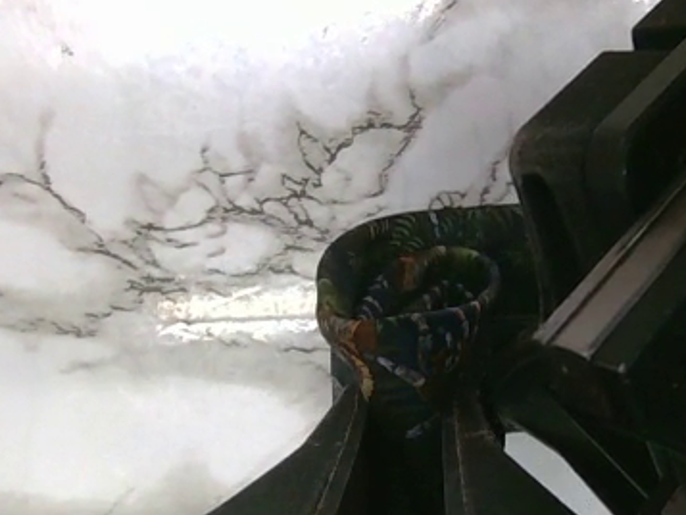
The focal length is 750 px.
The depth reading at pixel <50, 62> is 19.4cm.
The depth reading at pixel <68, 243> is 20.5cm.
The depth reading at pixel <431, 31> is 18.0cm.
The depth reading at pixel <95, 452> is 22.0cm.
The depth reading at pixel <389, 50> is 18.2cm.
